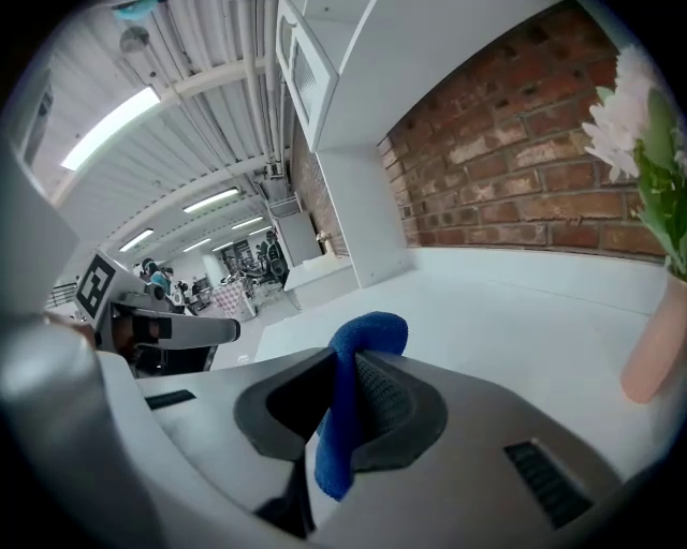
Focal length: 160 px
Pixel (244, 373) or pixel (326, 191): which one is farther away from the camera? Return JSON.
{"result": "pixel (326, 191)"}

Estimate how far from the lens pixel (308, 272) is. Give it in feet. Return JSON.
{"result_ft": 4.4}

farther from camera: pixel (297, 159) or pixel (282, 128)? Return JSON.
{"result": "pixel (297, 159)"}

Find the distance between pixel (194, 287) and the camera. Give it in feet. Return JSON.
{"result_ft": 11.6}

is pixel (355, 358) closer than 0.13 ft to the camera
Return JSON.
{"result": false}

